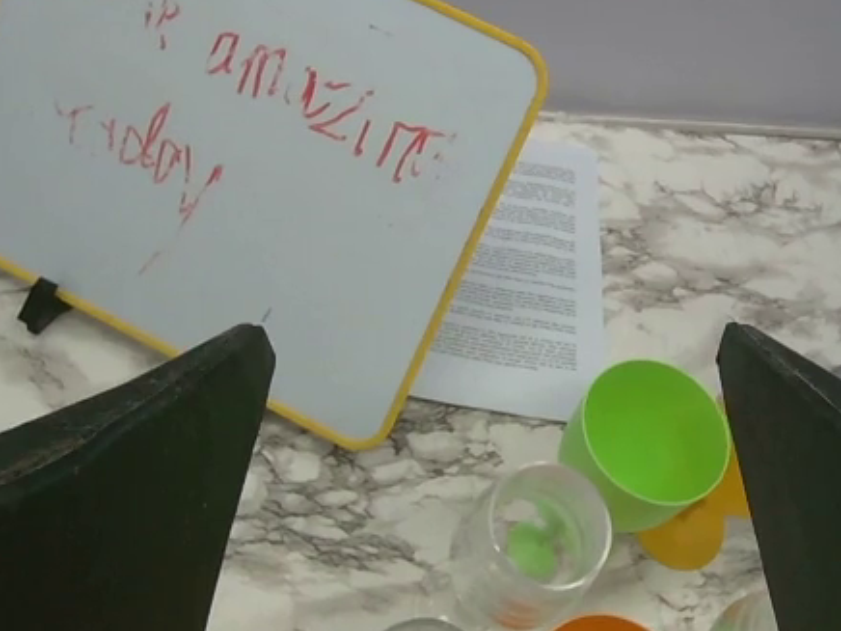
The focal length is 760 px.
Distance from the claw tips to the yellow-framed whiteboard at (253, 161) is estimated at 36.8 cm.
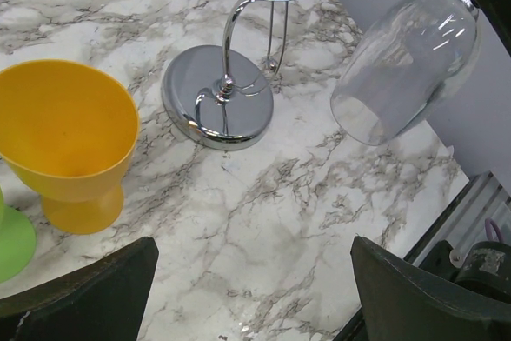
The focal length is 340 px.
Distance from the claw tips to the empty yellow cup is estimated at 21.6 cm.
